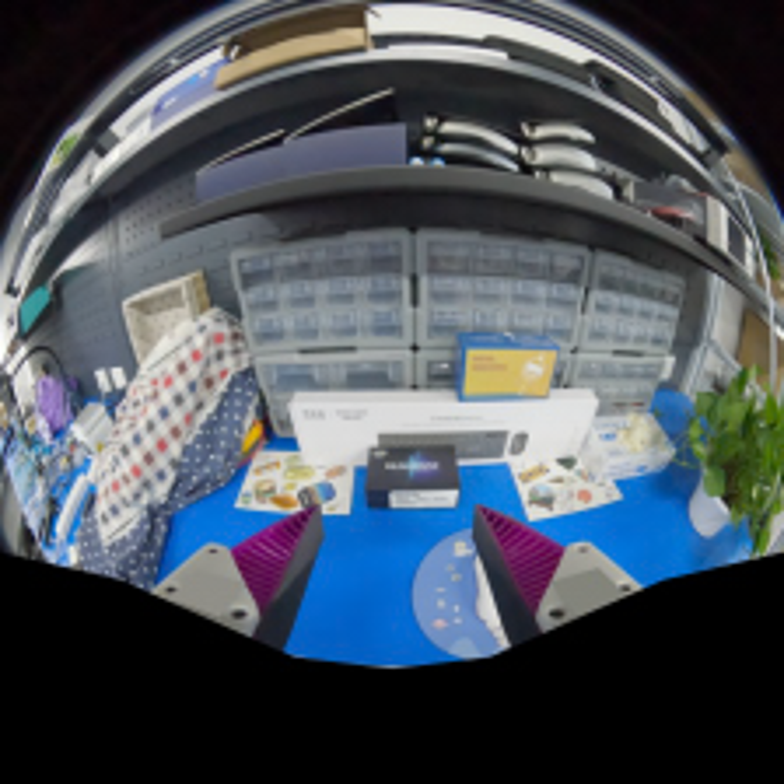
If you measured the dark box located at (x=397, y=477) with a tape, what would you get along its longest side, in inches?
5.3 inches
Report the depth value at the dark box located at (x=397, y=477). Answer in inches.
17.8 inches
